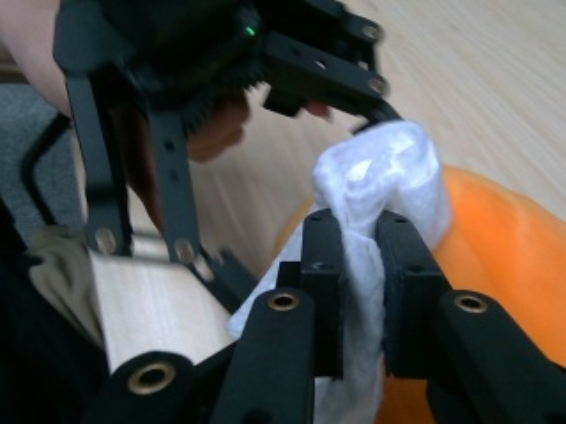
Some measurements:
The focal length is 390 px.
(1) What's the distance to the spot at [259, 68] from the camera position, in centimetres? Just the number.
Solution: 13.5
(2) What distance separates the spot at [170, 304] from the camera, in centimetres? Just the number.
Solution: 20.8
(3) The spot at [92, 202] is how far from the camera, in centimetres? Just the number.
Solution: 11.7
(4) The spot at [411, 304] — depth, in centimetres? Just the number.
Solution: 6.9
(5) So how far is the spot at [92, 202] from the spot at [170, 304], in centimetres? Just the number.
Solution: 10.5
